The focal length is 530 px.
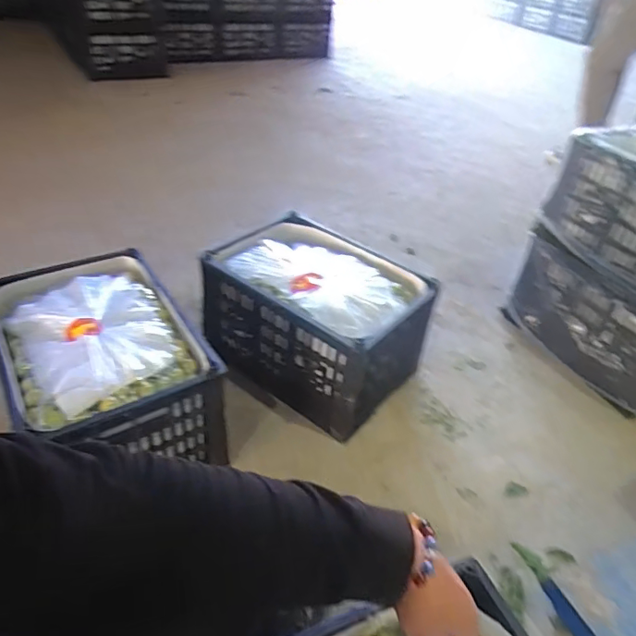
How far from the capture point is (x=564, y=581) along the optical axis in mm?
928

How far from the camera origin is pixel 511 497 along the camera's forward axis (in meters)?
1.14

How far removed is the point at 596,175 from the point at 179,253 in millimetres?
1292

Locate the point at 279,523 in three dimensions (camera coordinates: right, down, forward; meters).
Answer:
(-0.032, 0.174, 0.447)

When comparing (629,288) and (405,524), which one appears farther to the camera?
(629,288)

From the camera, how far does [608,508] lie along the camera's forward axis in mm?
1147

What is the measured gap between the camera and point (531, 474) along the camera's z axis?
3.934ft

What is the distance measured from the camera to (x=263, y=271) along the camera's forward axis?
1.27m

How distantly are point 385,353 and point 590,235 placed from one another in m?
0.66

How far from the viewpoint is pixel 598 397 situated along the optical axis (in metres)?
1.44

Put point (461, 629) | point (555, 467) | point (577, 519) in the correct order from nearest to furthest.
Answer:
point (461, 629)
point (577, 519)
point (555, 467)

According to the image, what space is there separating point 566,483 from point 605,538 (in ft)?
0.47

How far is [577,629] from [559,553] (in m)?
0.17

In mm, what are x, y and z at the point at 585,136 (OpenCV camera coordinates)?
(711, -483, 1403)

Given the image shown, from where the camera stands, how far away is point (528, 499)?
114.4 cm

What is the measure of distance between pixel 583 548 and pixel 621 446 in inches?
14.23

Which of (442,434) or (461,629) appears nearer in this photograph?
(461,629)

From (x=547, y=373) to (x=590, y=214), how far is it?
1.480 ft

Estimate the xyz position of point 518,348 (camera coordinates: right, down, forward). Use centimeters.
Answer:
(60.8, 9.1, 160.6)

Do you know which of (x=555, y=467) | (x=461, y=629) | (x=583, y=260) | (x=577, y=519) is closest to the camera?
(x=461, y=629)

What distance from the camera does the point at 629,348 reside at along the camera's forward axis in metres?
1.33

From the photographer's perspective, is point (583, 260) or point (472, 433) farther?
point (583, 260)

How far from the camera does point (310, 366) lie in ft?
3.95
